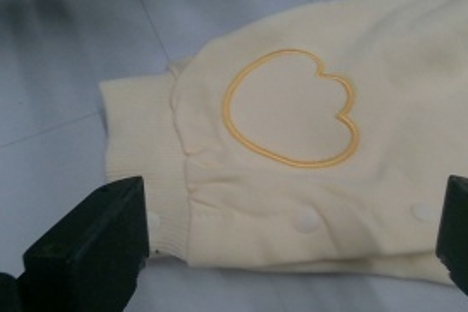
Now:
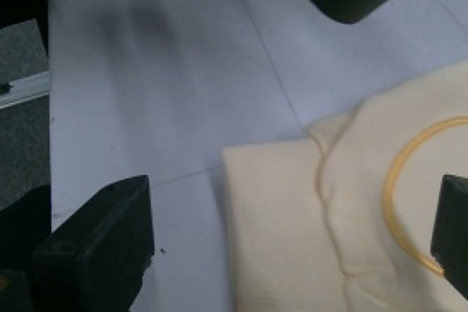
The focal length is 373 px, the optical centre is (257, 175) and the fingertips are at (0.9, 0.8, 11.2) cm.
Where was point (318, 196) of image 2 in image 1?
[170, 107]
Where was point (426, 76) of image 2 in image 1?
[256, 22]
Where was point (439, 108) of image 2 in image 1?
[268, 44]
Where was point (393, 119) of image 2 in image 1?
[231, 53]
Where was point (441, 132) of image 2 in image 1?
[269, 61]
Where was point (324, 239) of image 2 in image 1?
[172, 134]
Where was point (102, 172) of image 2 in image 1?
[12, 122]
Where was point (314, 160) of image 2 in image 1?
[170, 85]
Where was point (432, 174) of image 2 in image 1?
[261, 88]
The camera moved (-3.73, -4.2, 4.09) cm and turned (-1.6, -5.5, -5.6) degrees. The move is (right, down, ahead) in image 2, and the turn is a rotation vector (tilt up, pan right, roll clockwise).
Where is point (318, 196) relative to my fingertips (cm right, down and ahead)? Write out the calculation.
In image 1: (170, 107)
Lens distortion: small
Without the rotation = (170, 107) rotated by (1.6, 5.5, 5.6) degrees = (214, 91)
Disparity in y = 91 - 196 = -105 px
Pixels from centre = 91 - 175 = -84 px
Depth = (focal length * move down - pixels from centre * move ahead) / disparity = (373 * (-4.2) - (-84) * 4.09) / (-105) = (-1566.6 - (-343.56)) / (-105) = -1223.04 / (-105) = 11.6 cm
Right of the camera = (x - centre x) * depth / focal length = (318 - 257) * 11.6 / 373 = 1.9 cm
Down from the camera = (y - centre y) * depth / focal length = (196 - 175) * 11.6 / 373 = 0.7 cm
Offset = (right, down, depth) - fingertips = (1.9, 0.7, 11.6) - (0.9, 0.8, 11.2) = (1.0, -0.1, 0.4) cm
Would the fingertips close on that exact spot? yes
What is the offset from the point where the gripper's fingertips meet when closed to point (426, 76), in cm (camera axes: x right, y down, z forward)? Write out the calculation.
In image 1: (256, 22)
Lens distortion: small
Without the rotation = (256, 22) rotated by (1.6, 5.5, 5.6) degrees = (308, 11)
Disparity in x = 308 - 426 = -118 px
Pixels from centre = 308 - 257 = 51 px
Depth = (focal length * move right - pixels from centre * move ahead) / disparity = (373 * (-3.73) - 51 * 4.09) / (-118) = (-1391.29 - 208.59) / (-118) = -1599.88 / (-118) = 13.6 cm
Right of the camera = (x - centre x) * depth / focal length = (426 - 257) * 13.6 / 373 = 6.2 cm
Down from the camera = (y - centre y) * depth / focal length = (76 - 175) * 13.6 / 373 = -3.6 cm
Offset = (right, down, depth) - fingertips = (6.2, -3.6, 13.6) - (0.9, 0.8, 11.2) = (5.3, -4.4, 2.4) cm
Would the fingertips close on that exact spot? no
